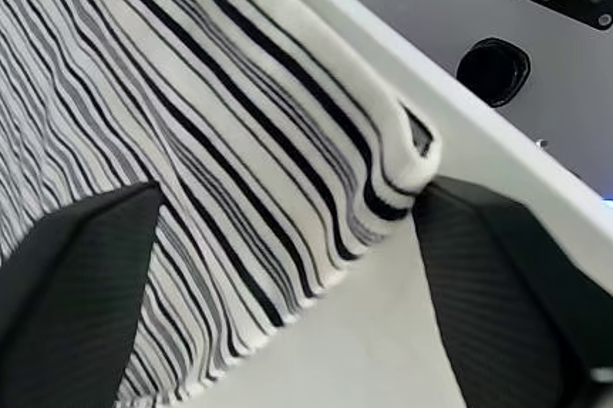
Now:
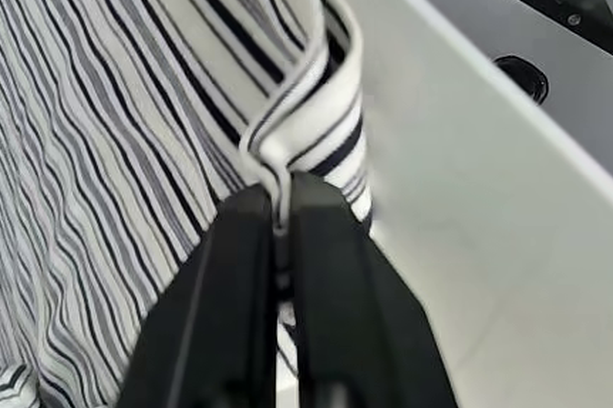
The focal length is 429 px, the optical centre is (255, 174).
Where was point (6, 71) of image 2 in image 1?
[0, 103]
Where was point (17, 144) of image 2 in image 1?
[17, 169]
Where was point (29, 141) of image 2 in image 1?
[27, 165]
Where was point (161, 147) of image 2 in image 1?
[138, 148]
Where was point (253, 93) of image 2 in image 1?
[203, 79]
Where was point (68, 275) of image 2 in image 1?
hidden
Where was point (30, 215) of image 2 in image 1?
hidden
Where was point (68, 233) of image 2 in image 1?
hidden
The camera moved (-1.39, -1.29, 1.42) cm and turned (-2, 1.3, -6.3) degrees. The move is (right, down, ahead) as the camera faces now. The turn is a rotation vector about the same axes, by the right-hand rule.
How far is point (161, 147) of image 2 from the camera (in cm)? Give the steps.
Match in image 1: (138, 148)
Lens distortion: small
With the camera's turn undone = (138, 148) rotated by (2, -1.3, 6.3) degrees = (132, 119)
Shift in x = 132 − 161 = -29 px
Pixels from centre = 132 − 255 = -123 px
Depth = (focal length × move right − pixels from centre × move ahead) ÷ shift = (429 × (-1.39) − (-123) × 1.42) ÷ (-29) = (-596.31 − (-174.66)) ÷ (-29) = -421.65 ÷ (-29) = 14.5 cm
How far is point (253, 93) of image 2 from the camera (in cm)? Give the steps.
Match in image 1: (203, 79)
Lens distortion: small
With the camera's turn undone = (203, 79) rotated by (2, -1.3, 6.3) degrees = (204, 57)
Shift in x = 204 − 253 = -49 px
Pixels from centre = 204 − 255 = -51 px
Depth = (focal length × move right − pixels from centre × move ahead) ÷ shift = (429 × (-1.39) − (-51) × 1.42) ÷ (-49) = (-596.31 − (-72.42)) ÷ (-49) = -523.89 ÷ (-49) = 10.7 cm
